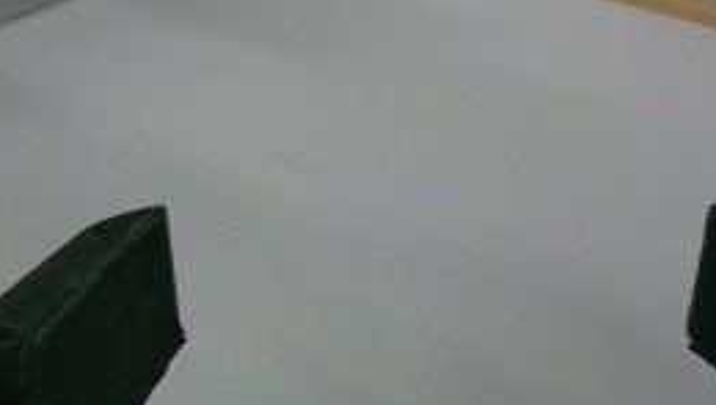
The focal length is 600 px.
What's the range from the camera to the surface at (141, 337), in mm?
=> 88 mm
So which is further, the surface at (709, 166) or the surface at (188, 12)?
=> The surface at (188, 12)
camera distance: the surface at (436, 133) less than the surface at (144, 75)? Return a boolean.
=> True
Could you estimate how far the surface at (563, 23) is from the camera, in mm?
=> 318 mm
Between the surface at (709, 166) and the surface at (563, 163), how far is it, in mm?
=> 57 mm
distance camera the surface at (563, 163)
In mm, please.
=> 230 mm
what is distance between the surface at (188, 12) and the surface at (563, 23)
In mm, please.
=> 208 mm
